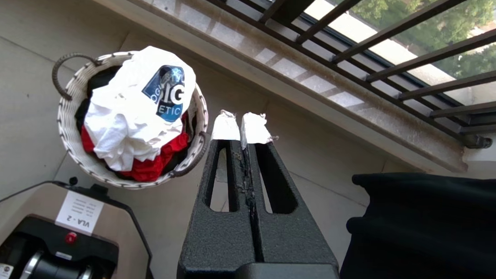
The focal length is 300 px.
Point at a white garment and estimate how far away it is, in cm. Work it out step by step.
Pixel: (138, 106)
Opposite edges: (94, 151), (187, 65)
Size in pixels = √((187 - 94)² + (151 - 65)²) = 127 px
Real size ≈ 30.9 cm
Distance = focal length × real size / size in pixels = 300 × 30.9 / 127 = 73.0 cm
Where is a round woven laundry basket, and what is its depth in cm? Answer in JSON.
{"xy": [73, 93], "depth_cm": 80.0}
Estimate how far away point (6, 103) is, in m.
1.07
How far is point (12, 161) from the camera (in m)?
1.07
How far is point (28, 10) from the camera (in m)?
1.08
